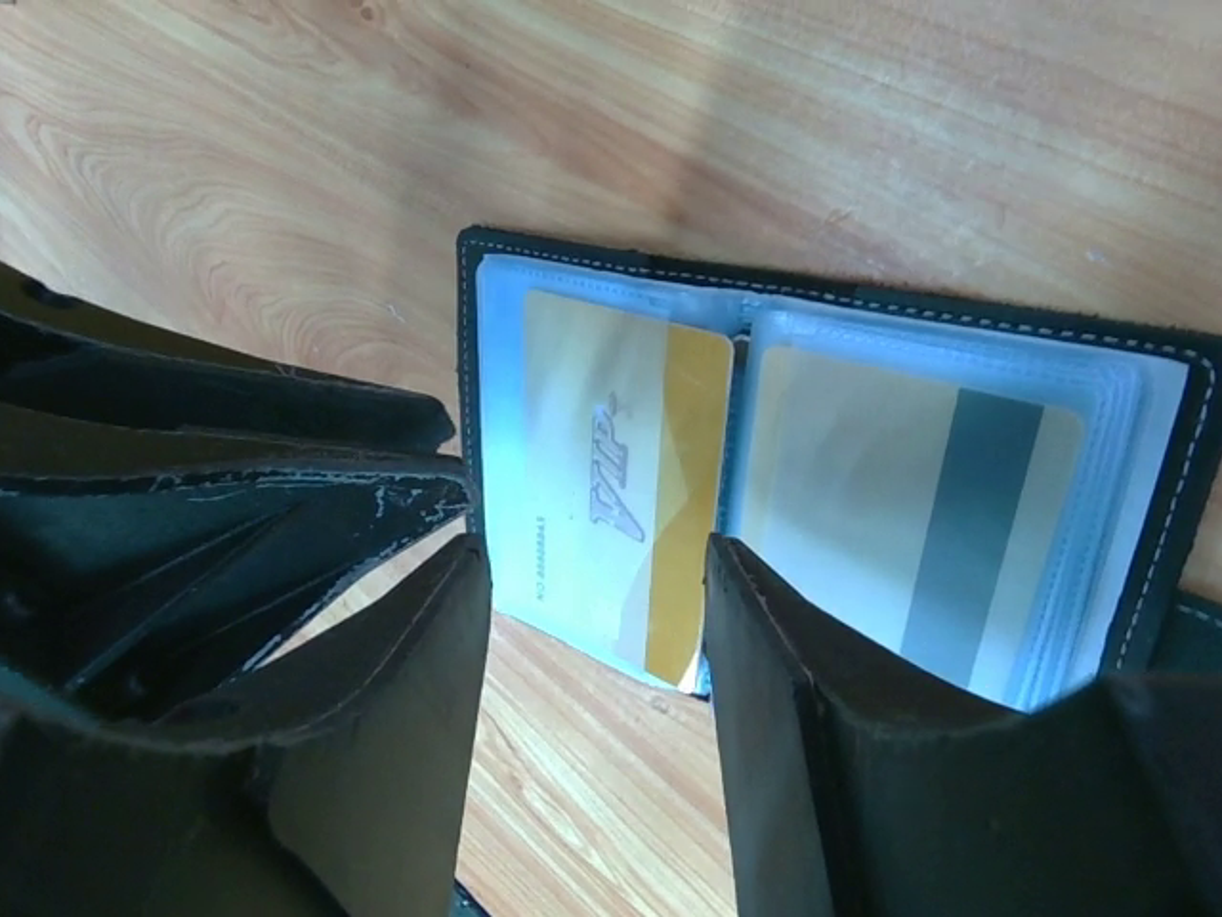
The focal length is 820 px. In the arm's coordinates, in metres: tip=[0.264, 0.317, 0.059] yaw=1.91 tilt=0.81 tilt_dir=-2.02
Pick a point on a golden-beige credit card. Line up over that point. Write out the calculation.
Golden-beige credit card: at (629, 373)
Going straight down, the gripper lands at: (667, 493)
Gap right in the picture ≈ -0.010 m
Gap up in the picture ≈ 0.026 m
Picture right, in the arm's axes = (cos(yaw), sin(yaw)) = (cos(1.91), sin(1.91)) = (-0.333, 0.943)
Picture up, in the arm's axes = (-sin(yaw), cos(yaw)) = (-0.943, -0.333)
Move = gap right * picture right + gap up * picture up = -0.010 * (-0.333, 0.943) + 0.026 * (-0.943, -0.333) = (-0.021, -0.018) m
Target = tip + move = (0.264, 0.317) + (-0.021, -0.018) = (0.243, 0.299) m
Length of the move = sqrt((-0.021)^2 + (-0.018)^2) = 0.028 m
Lined up before moving (within 0.02 m)? 0.028 >= 0.02, so no
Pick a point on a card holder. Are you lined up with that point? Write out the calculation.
Card holder: at (949, 449)
Going straight down, the gripper lands at: (667, 493)
Gap right in the picture ≈ 0.055 m
Gap up in the picture ≈ 0.021 m
Picture right, in the arm's axes = (cos(yaw), sin(yaw)) = (cos(1.91), sin(1.91)) = (-0.333, 0.943)
Picture up, in the arm's axes = (-sin(yaw), cos(yaw)) = (-0.943, -0.333)
Move = gap right * picture right + gap up * picture up = 0.055 * (-0.333, 0.943) + 0.021 * (-0.943, -0.333) = (-0.038, 0.045) m
Target = tip + move = (0.264, 0.317) + (-0.038, 0.045) = (0.226, 0.362) m
Length of the move = sqrt((-0.038)^2 + 0.045^2) = 0.059 m
Lined up (within 0.02 m)? 0.059 >= 0.02, so no
